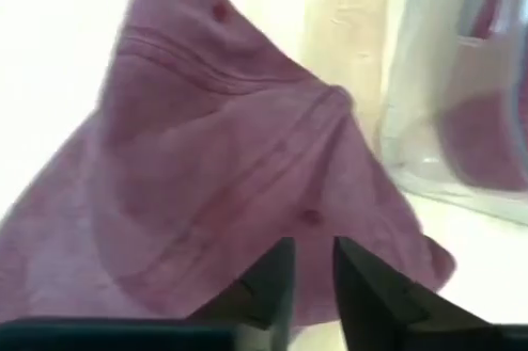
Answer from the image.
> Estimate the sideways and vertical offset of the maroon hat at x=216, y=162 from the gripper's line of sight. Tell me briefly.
4.4 cm left and 0.9 cm up, roughly.
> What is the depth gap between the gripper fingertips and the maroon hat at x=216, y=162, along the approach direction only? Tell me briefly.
Approximately 7.6 cm.
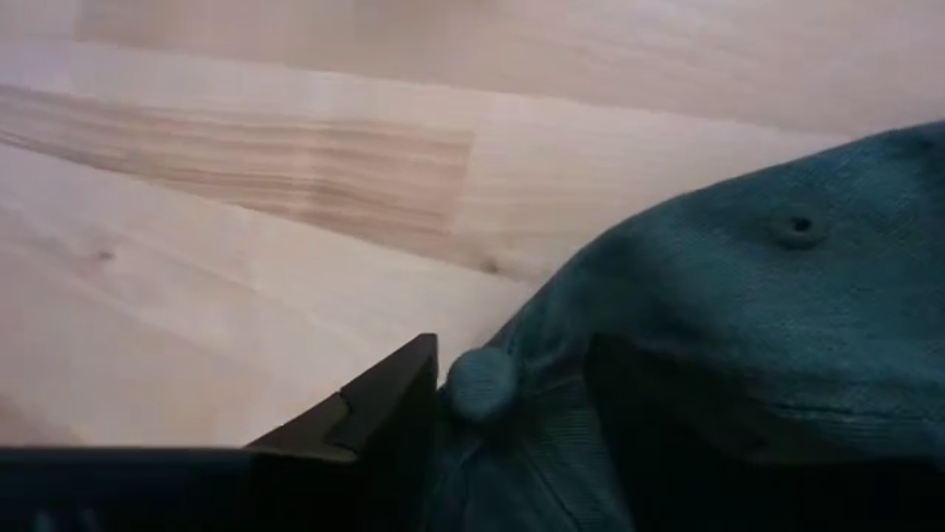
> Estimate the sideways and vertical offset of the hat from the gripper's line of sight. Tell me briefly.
3.6 cm right and 1.1 cm up, roughly.
